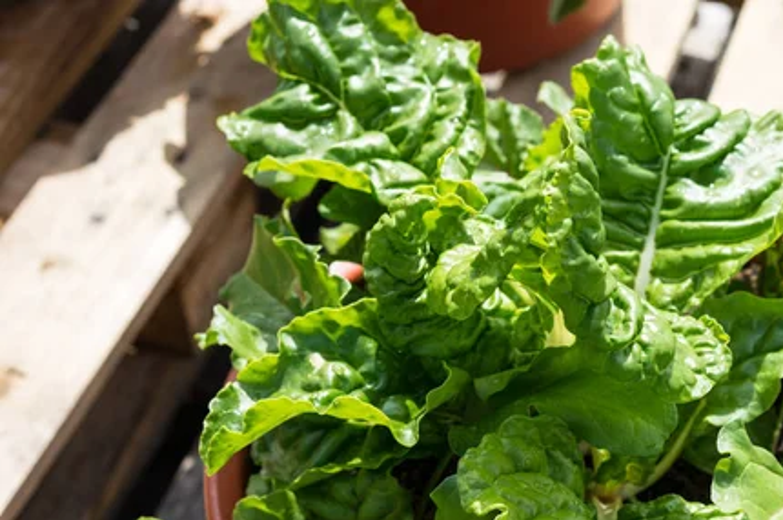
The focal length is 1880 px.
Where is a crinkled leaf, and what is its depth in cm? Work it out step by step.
Pixel: (598, 286)
Edge pixels: (536, 170), (689, 399)
Apparent size = sqrt((689 - 536)**2 + (399 - 170)**2) = 275 px
Actual size ~ 10.4 cm
Depth = focal length * actual size / apparent size = 1880 * 10.4 / 275 = 71.1 cm
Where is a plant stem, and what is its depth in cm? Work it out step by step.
Pixel: (672, 450)
Edge pixels: (634, 495), (705, 402)
Apparent size = sqrt((705 - 634)**2 + (495 - 402)**2) = 117 px
Actual size ~ 5.0 cm
Depth = focal length * actual size / apparent size = 1880 * 5.0 / 117 = 80.3 cm
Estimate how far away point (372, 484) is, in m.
0.773
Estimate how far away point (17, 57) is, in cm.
108.9
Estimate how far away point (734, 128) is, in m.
0.802
